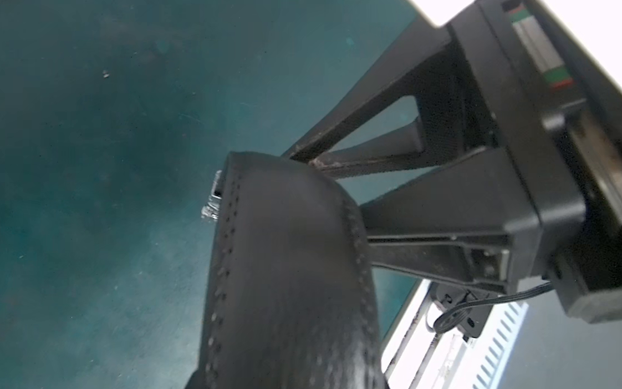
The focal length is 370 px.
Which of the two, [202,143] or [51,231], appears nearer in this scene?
[51,231]

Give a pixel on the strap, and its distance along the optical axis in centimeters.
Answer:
(286, 301), 7.4 centimeters

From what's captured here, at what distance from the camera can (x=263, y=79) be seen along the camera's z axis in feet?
1.199

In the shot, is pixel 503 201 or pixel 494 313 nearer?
pixel 503 201

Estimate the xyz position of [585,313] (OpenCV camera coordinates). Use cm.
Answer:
(7.3, 3.0, 11.1)

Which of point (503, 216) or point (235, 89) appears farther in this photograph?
point (235, 89)

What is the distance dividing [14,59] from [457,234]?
33.9cm

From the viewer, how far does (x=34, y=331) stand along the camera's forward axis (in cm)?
24.6

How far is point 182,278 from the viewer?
0.979ft

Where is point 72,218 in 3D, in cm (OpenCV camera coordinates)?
(-18.6, 1.8, 26.9)

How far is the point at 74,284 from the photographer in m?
0.262

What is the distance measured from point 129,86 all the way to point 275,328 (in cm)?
30.0

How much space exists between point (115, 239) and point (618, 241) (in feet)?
0.963

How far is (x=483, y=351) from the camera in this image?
0.423m

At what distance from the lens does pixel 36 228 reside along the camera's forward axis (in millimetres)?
257

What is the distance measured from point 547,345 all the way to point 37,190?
21.47 inches

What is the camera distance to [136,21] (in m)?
0.318

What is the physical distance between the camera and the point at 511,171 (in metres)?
0.104
